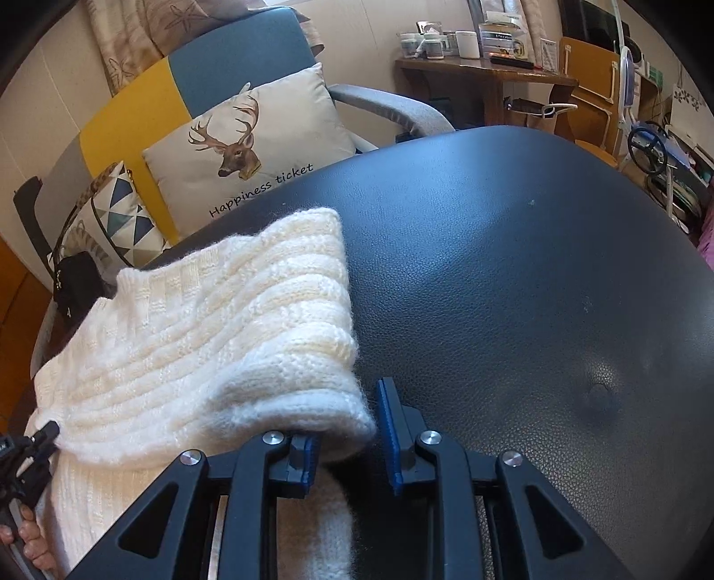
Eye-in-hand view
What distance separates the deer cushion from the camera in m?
about 0.517 metres
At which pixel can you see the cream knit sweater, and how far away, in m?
(214,321), 0.156 metres
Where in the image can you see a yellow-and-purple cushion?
yellow-and-purple cushion not found
